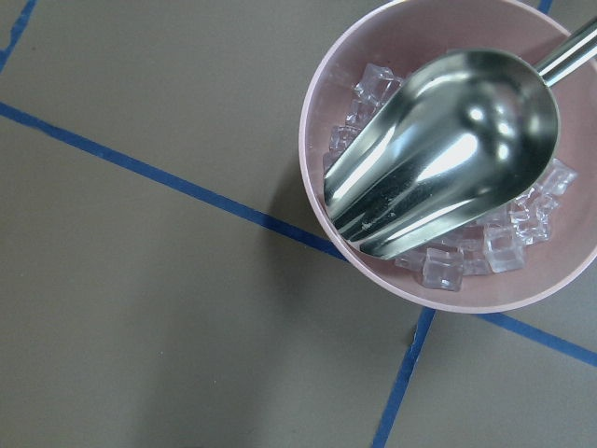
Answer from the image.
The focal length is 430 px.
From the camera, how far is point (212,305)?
Approximately 337 mm
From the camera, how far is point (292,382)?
Approximately 331 mm
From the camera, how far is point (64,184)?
Approximately 344 mm
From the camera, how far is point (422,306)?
Approximately 340 mm
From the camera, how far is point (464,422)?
Approximately 331 mm
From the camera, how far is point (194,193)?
Approximately 346 mm
